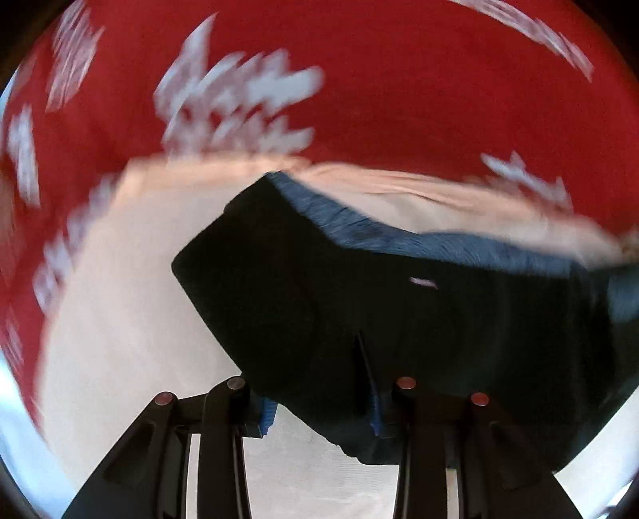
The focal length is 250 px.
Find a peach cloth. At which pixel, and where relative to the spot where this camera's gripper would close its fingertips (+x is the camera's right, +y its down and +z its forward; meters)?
(132, 303), offset (-0.177, -0.006, 0.048)

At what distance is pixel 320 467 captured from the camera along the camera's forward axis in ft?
0.41

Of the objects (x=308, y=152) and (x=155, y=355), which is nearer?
(x=155, y=355)

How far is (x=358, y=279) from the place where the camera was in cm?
15.6

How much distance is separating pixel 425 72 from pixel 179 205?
280 millimetres

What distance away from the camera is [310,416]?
3.91 inches

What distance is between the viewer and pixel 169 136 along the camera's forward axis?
0.22 m

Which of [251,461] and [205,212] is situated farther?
[205,212]

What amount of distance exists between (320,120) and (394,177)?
3.78 inches

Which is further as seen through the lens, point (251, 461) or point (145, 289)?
point (145, 289)

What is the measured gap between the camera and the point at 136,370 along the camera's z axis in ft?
0.49

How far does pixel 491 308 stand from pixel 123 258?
35.8 centimetres

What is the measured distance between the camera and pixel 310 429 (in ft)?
0.46

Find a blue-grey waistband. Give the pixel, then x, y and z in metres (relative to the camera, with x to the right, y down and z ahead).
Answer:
[391, 236], at (0.052, -0.027, 0.177)

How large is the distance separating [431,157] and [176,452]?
10.76 inches

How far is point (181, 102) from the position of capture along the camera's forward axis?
0.18m

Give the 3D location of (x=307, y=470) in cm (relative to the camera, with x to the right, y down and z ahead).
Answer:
(-1.0, 13.1, 12.3)

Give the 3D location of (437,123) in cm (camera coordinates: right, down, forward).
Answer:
(10.3, -13.2, 17.2)

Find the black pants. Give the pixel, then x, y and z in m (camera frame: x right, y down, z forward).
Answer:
(380, 303), at (0.037, 0.020, 0.152)

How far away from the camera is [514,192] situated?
220 mm
